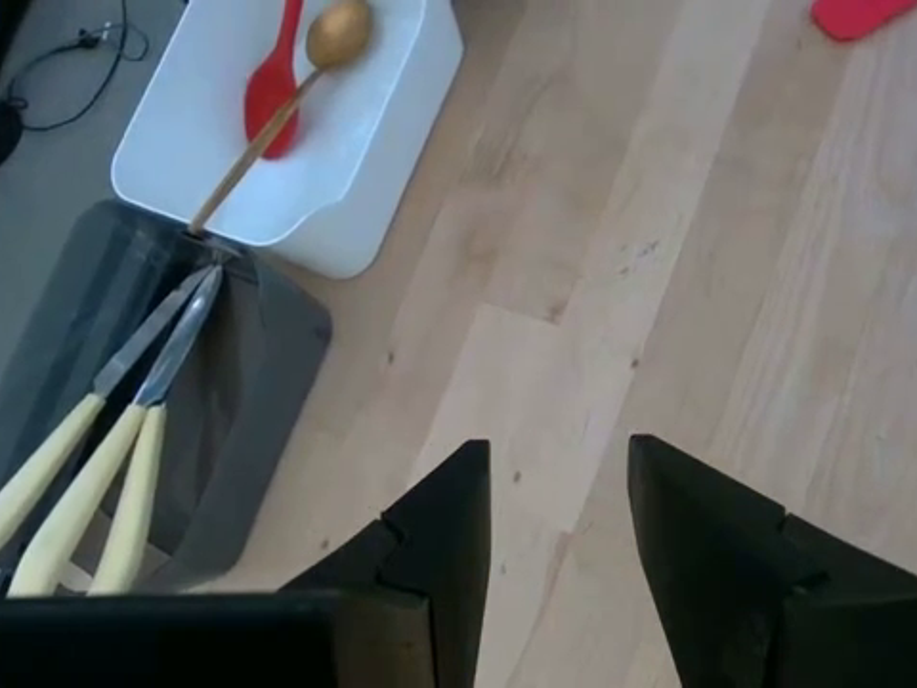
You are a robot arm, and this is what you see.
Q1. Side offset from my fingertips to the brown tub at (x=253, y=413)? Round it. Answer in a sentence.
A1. The left-right offset of the brown tub at (x=253, y=413) with respect to the end effector is 14 centimeters to the left.

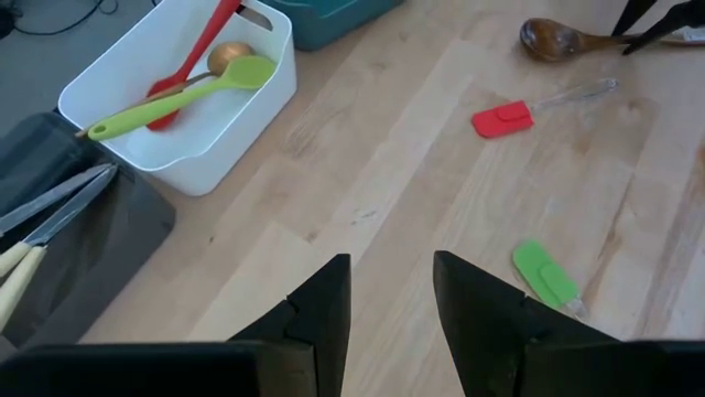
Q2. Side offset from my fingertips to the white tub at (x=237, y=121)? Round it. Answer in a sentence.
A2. The left-right offset of the white tub at (x=237, y=121) with respect to the end effector is 12 centimeters to the left.

